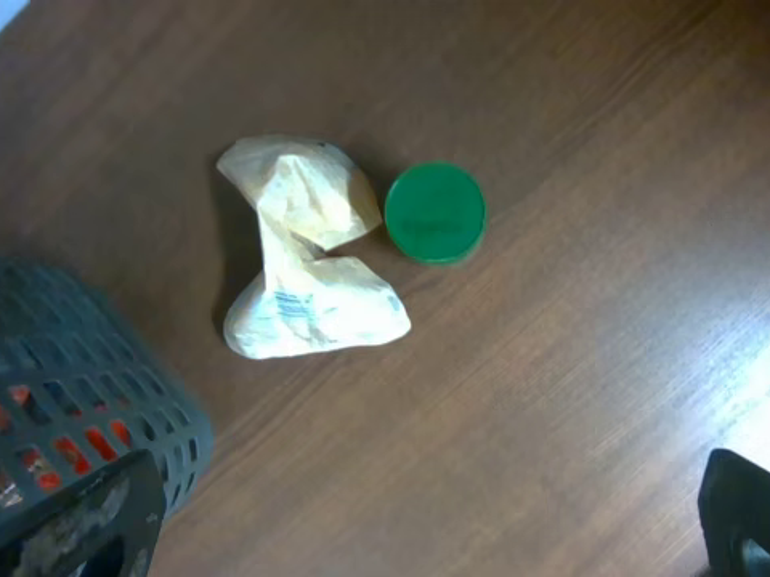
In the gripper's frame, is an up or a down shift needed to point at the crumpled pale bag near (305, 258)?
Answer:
down
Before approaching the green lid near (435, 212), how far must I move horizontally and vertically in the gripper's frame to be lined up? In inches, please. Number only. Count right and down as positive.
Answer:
(-0.1, 1.0)
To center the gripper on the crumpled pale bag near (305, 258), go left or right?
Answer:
left
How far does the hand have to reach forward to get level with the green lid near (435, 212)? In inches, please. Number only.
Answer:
10.2
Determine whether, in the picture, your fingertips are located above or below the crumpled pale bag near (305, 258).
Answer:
below
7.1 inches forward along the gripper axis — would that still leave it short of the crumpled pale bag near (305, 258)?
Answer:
yes
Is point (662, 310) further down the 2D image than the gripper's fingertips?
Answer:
no
